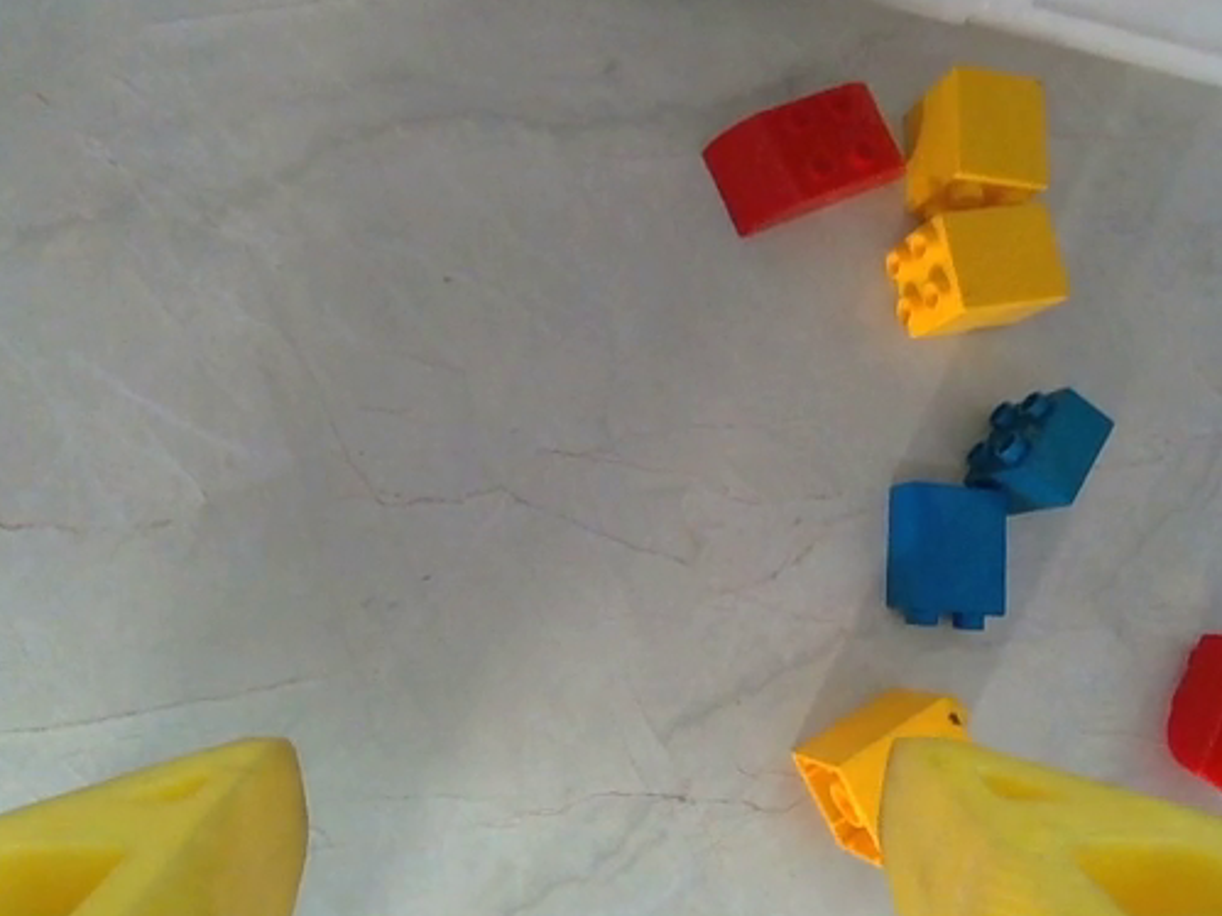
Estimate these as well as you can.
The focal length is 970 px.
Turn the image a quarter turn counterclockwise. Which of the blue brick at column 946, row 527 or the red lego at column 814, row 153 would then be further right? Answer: The blue brick
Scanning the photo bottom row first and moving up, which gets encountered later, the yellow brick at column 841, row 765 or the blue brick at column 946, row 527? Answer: The blue brick
